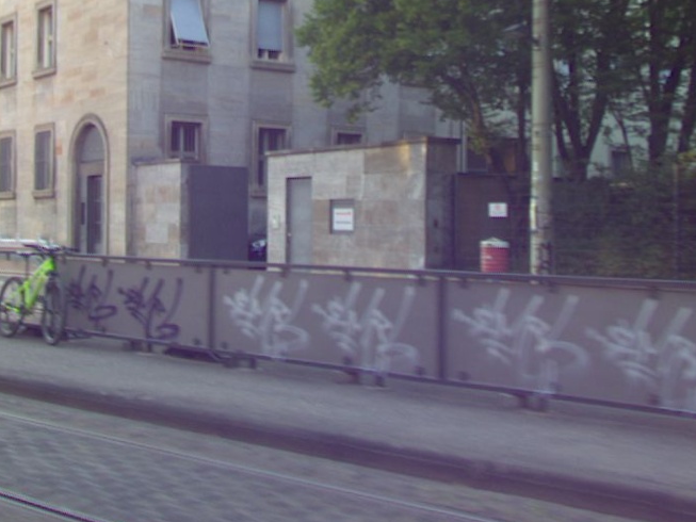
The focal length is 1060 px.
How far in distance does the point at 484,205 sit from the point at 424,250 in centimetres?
212

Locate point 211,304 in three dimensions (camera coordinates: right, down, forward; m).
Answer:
(-1.29, 0.40, 9.96)

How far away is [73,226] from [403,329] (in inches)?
1051

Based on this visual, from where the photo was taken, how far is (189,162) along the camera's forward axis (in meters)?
29.2

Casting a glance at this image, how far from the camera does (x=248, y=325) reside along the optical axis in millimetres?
9592

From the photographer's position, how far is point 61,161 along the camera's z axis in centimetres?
3413

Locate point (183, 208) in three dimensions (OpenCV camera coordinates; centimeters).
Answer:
(-460, -142, 2924)

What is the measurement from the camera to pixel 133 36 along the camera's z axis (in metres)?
30.8

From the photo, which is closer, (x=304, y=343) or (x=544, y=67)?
(x=304, y=343)

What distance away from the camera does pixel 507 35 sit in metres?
19.7

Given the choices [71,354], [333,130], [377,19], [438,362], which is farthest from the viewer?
[333,130]

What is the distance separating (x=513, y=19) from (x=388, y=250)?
17.3 ft

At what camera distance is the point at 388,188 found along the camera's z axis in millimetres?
22931

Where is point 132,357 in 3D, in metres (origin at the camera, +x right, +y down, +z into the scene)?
(-2.13, 0.93, 10.34)

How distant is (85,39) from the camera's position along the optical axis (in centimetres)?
3278

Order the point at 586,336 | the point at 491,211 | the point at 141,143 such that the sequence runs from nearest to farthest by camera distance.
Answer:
the point at 586,336 → the point at 491,211 → the point at 141,143

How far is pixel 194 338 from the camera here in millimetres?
10110

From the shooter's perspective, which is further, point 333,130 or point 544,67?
point 333,130

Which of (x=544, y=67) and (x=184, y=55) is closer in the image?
(x=544, y=67)

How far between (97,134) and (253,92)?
5.16 m

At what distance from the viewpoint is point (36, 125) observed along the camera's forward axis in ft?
117

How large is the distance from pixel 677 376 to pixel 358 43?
15.4 meters

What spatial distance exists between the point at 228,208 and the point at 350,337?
21.6 meters
